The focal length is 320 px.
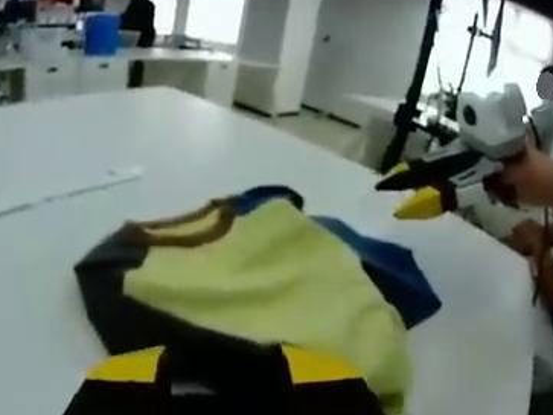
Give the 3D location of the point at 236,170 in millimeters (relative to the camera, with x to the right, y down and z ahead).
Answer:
(-62, -59, 510)

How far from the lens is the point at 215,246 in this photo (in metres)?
0.320

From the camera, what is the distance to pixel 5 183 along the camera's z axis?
324mm

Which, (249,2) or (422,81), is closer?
(422,81)

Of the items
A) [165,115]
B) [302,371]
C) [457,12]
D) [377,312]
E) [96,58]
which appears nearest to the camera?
[302,371]

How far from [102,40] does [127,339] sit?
2.488m

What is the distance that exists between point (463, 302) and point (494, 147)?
0.186 m

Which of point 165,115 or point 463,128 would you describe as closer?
point 463,128

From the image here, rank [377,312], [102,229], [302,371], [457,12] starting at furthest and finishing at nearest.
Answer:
[457,12] → [102,229] → [377,312] → [302,371]

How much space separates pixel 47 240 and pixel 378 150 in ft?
7.068

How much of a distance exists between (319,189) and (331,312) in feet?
1.049

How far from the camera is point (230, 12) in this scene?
450.2cm

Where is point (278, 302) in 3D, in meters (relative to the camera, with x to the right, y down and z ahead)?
(0.002, 0.071, 0.236)

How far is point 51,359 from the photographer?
6.47 inches

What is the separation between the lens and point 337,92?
448.8 cm

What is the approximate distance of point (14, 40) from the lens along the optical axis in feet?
10.445

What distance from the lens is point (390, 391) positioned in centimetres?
16.9

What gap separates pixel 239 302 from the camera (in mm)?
237

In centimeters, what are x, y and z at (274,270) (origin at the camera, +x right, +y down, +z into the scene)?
(-0.1, 5.7, 29.1)

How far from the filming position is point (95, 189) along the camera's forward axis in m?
0.369

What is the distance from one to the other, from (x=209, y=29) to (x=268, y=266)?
5567mm

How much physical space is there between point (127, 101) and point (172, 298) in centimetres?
73.8

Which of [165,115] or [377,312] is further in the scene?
[165,115]
